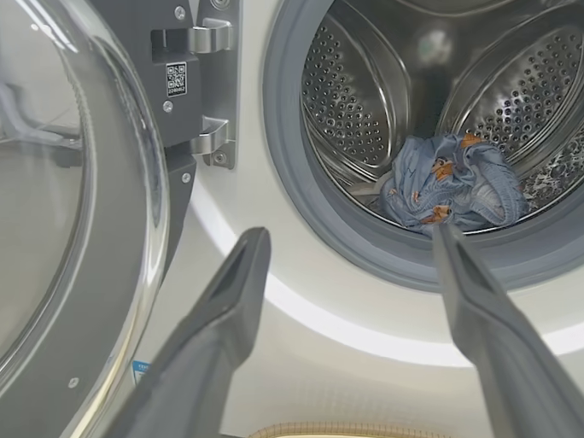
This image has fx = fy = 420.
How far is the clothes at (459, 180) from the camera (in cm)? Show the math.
True size: about 13.0 cm
Edges: (378, 191), (516, 174)
Apparent size = sqrt((516 - 378)^2 + (191 - 174)^2) = 139 px
Distance from the camera = focal length * true size / apparent size = 420 * 13.0 / 139 = 39.3 cm
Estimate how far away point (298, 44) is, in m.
0.25
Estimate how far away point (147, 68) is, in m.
0.20
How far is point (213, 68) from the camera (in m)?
0.26
